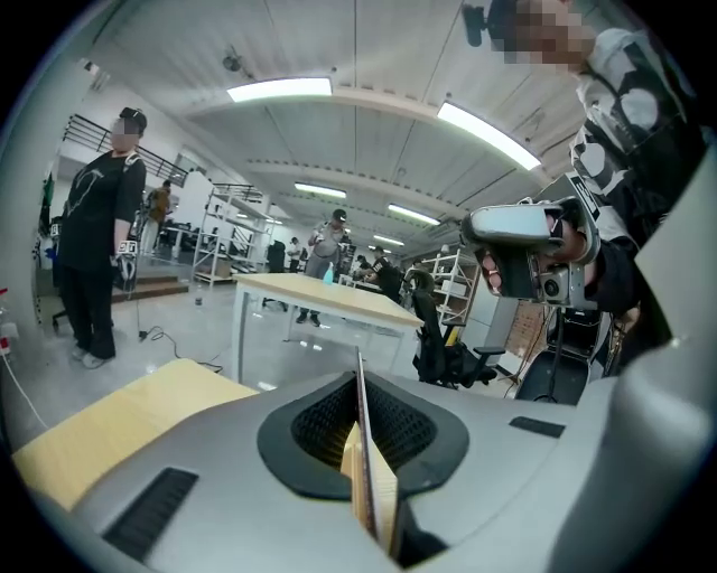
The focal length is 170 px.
the point at (458, 191) z-depth: 254 centimetres
larger camera distance the point at (295, 190) or the point at (253, 349): the point at (295, 190)
the point at (390, 226) z-depth: 476 centimetres
depth to the point at (221, 301): 208 centimetres
depth at the point at (329, 144): 217 centimetres
camera range to the point at (290, 207): 437 centimetres
the point at (290, 207)–the point at (221, 301) distance: 343 centimetres
